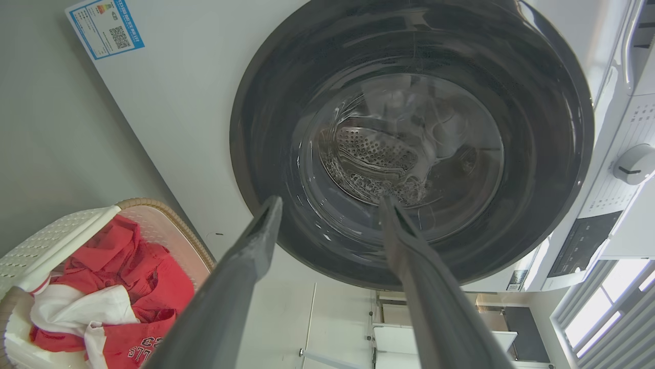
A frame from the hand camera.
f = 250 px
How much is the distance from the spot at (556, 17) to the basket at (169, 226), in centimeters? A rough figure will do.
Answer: ~56 cm
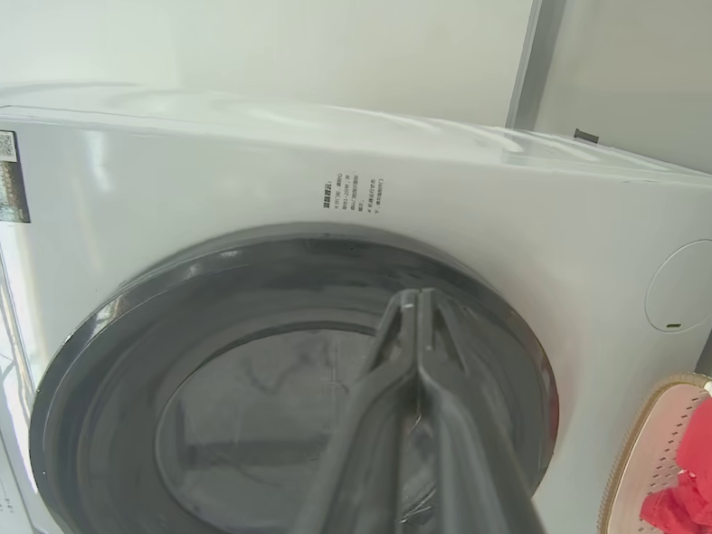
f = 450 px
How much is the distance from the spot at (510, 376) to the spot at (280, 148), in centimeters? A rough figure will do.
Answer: ~30 cm
